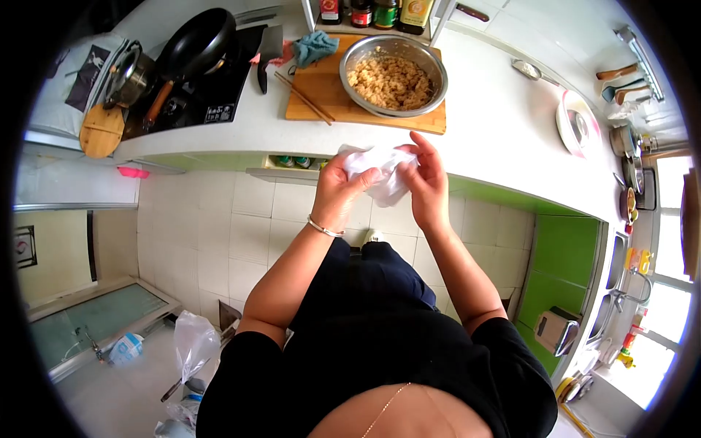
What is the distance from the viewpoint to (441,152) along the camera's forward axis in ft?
1.801

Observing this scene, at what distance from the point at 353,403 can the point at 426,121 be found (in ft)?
1.989

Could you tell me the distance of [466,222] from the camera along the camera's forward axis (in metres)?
1.325

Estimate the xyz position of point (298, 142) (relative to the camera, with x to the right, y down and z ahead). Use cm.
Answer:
(-15.6, -21.9, 55.4)

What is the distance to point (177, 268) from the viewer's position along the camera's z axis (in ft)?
3.995

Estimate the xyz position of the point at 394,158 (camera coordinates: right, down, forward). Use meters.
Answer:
(0.050, -0.088, 0.286)

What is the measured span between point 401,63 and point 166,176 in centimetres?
178.0

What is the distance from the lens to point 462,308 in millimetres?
346

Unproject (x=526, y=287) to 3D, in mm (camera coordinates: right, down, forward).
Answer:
(1238, 463, 1245)

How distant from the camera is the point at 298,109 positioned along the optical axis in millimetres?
528

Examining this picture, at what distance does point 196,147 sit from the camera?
59.2 centimetres

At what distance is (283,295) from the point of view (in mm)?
308

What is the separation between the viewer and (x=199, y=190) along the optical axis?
1226mm

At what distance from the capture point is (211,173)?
124.0 centimetres
